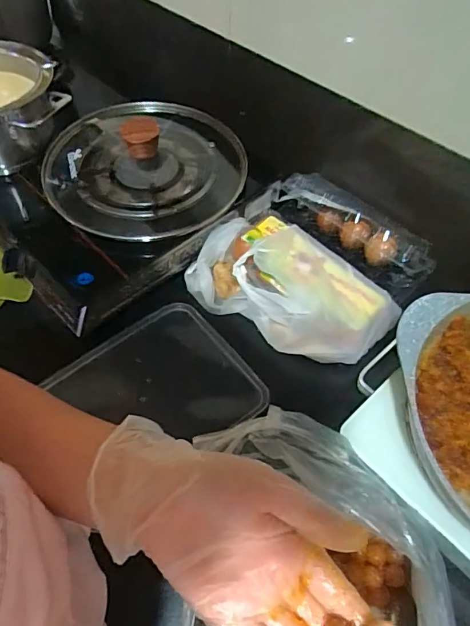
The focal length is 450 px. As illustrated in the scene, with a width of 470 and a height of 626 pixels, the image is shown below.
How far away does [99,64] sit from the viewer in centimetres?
100.2

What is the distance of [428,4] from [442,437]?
30.39 inches

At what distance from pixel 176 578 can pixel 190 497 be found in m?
0.043

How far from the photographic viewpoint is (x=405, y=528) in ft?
1.327

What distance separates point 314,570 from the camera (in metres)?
0.253

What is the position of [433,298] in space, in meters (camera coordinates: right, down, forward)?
(0.206, -0.015, 0.472)

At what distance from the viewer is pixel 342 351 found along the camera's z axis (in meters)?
0.563

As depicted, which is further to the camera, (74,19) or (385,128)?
(74,19)

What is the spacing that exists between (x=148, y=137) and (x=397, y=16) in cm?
57.7

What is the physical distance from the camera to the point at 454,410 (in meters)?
0.449

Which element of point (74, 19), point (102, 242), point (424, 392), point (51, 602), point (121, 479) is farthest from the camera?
point (74, 19)

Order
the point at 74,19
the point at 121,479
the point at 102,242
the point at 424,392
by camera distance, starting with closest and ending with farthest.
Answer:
the point at 121,479, the point at 424,392, the point at 102,242, the point at 74,19

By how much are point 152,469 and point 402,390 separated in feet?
1.114

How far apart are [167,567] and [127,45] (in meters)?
0.977

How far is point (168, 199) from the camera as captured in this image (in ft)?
2.082

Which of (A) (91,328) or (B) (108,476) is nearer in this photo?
(B) (108,476)

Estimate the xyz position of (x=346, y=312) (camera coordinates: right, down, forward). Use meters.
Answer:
(0.139, 0.000, 0.567)

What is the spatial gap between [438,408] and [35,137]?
2.159ft

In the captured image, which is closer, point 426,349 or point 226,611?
point 226,611

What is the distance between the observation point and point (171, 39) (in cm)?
80.5

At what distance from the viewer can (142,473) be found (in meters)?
0.260

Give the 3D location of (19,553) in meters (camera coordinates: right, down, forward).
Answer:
(-0.099, 0.110, 0.207)

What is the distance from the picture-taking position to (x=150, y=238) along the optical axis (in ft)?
1.885
